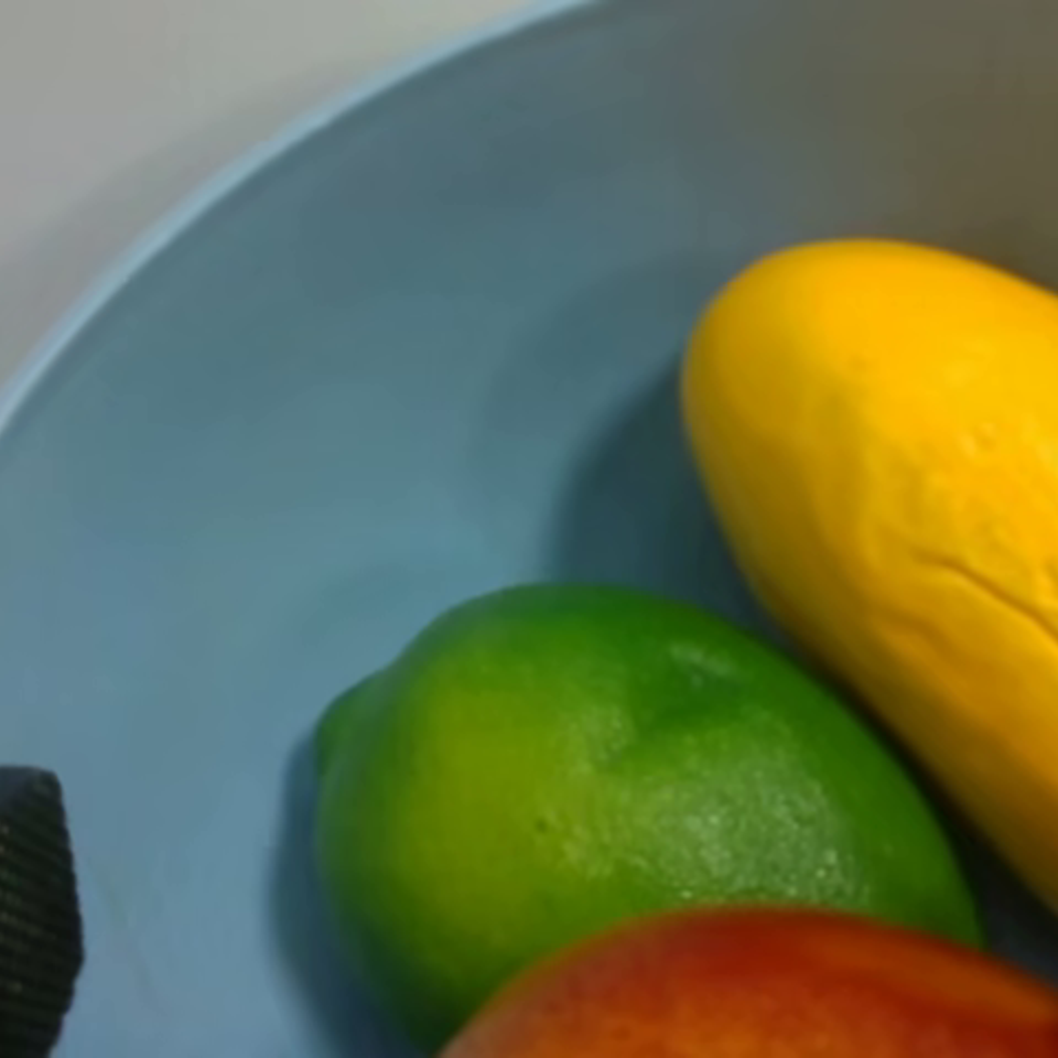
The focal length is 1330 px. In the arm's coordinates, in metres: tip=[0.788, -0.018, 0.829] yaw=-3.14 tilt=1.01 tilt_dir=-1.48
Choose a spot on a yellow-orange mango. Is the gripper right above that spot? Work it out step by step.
Yellow-orange mango: at (968, 552)
Where the gripper would land: (625, 936)
Offset right in the picture: about 0.042 m
Offset up in the picture: about 0.040 m
Picture right, in the arm's axes = (cos(yaw), sin(yaw)) = (cos(-3.14), sin(-3.14)) = (-1.000, -0.002)
Picture up, in the arm's axes = (-sin(yaw), cos(yaw)) = (0.002, -1.000)
Move = offset right * picture right + offset up * picture up = 0.042 * (-1.000, -0.002) + 0.040 * (0.002, -1.000) = (-0.042, -0.040) m
Goal = tip + move = (0.788, -0.018) + (-0.042, -0.040) = (0.746, -0.058) m
Length of the move = sqrt((-0.042)^2 + (-0.040)^2) = 0.058 m
Lined up (within 0.02 m)? 0.058 >= 0.02, so no
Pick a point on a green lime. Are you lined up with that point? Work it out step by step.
Green lime: at (620, 770)
Where the gripper would land: (625, 936)
Offset right in the picture: about 0.001 m
Offset up in the picture: about 0.018 m
Picture right, in the arm's axes = (cos(yaw), sin(yaw)) = (cos(-3.14), sin(-3.14)) = (-1.000, -0.002)
Picture up, in the arm's axes = (-sin(yaw), cos(yaw)) = (0.002, -1.000)
Move = offset right * picture right + offset up * picture up = 0.001 * (-1.000, -0.002) + 0.018 * (0.002, -1.000) = (-0.001, -0.018) m
Goal = tip + move = (0.788, -0.018) + (-0.001, -0.018) = (0.787, -0.036) m
Length of the move = sqrt((-0.001)^2 + (-0.018)^2) = 0.018 m
Lined up (within 0.02 m)? 0.018 < 0.02, so yes
